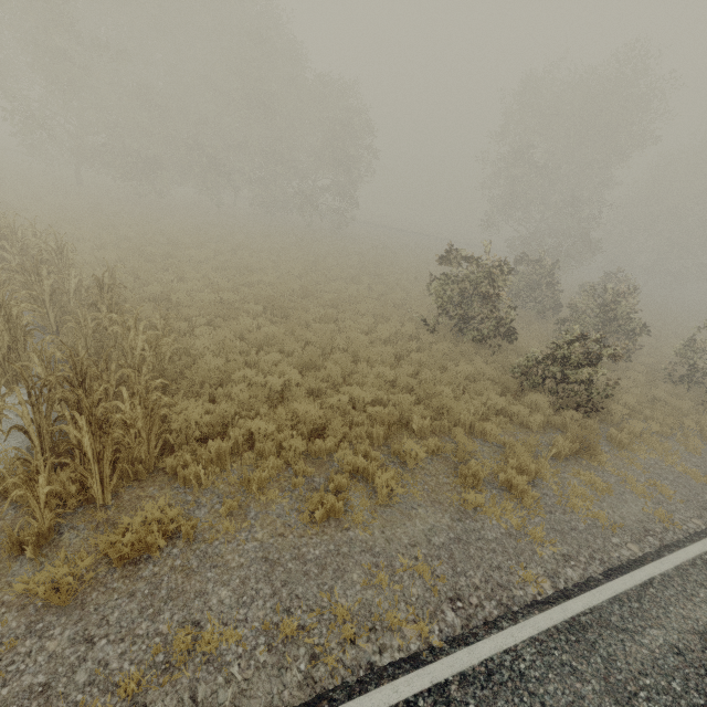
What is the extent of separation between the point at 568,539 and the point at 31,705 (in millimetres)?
7227

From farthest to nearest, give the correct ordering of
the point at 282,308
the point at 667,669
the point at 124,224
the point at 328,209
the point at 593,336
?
the point at 328,209 → the point at 124,224 → the point at 282,308 → the point at 593,336 → the point at 667,669

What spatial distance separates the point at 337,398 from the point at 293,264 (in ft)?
42.2

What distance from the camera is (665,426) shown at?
10820 millimetres

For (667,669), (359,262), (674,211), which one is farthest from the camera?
(674,211)

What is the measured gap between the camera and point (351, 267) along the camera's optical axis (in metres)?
21.7

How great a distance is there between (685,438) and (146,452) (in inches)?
566

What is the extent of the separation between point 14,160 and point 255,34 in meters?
25.6

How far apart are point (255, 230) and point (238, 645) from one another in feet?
88.8

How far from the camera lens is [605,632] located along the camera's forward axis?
4609 mm

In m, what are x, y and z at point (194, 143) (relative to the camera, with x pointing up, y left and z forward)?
(14.78, 11.13, 24.83)

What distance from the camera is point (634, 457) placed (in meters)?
8.89

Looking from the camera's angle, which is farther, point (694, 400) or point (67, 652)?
point (694, 400)

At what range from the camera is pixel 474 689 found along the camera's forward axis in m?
3.75

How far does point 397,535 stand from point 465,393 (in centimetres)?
578

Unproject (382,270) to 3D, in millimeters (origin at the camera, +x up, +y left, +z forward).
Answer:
(5298, -1859, 22453)

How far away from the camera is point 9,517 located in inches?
177

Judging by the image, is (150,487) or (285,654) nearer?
(285,654)

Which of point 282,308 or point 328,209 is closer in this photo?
point 282,308

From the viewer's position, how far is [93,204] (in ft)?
68.5

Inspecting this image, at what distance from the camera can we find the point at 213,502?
209 inches

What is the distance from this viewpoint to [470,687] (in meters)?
3.76
